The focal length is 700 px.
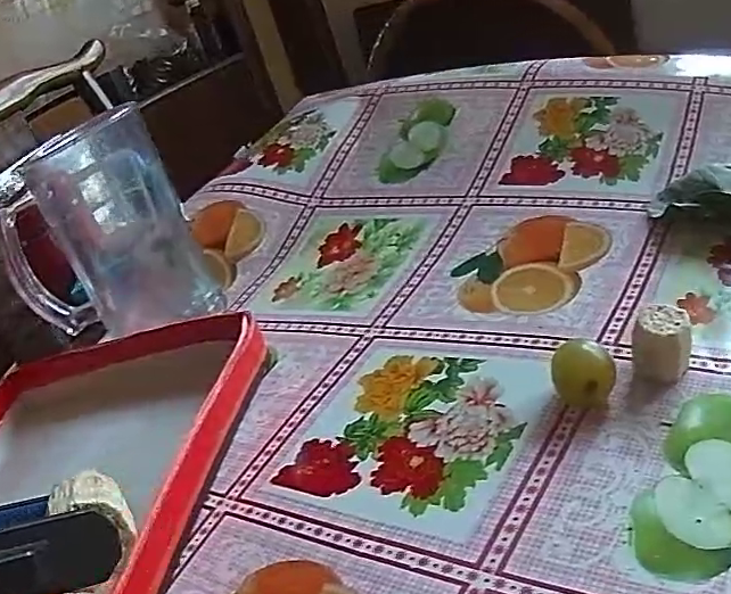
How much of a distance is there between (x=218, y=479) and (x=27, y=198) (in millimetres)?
242

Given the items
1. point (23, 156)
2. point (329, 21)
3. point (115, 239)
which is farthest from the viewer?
point (329, 21)

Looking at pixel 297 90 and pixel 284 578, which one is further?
pixel 297 90

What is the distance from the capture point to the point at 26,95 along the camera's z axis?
85.4 centimetres

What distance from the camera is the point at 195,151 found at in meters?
1.542

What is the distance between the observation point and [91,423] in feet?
1.254

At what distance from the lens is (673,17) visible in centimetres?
141.5

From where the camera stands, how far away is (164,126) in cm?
146.7

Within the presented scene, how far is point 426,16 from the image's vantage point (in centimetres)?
180.7

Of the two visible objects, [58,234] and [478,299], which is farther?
[58,234]

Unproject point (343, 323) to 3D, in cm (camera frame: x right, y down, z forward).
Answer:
(-1.2, 1.4, 38.2)

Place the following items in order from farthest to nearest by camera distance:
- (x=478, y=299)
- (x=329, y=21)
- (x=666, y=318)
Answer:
1. (x=329, y=21)
2. (x=478, y=299)
3. (x=666, y=318)

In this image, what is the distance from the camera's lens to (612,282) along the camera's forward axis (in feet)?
1.070

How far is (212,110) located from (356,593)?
1514 millimetres

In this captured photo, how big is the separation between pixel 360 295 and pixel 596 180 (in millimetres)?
155

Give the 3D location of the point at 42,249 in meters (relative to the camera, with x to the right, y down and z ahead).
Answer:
(-0.284, -0.057, 0.579)

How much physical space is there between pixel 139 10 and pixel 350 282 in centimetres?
153.5

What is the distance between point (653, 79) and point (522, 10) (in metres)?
1.342

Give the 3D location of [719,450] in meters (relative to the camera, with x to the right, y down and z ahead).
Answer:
(0.124, 0.049, 0.221)

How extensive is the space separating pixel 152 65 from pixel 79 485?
1498mm

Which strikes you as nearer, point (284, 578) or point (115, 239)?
point (284, 578)

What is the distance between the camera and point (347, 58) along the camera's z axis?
76.66 inches

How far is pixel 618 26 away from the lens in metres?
1.516
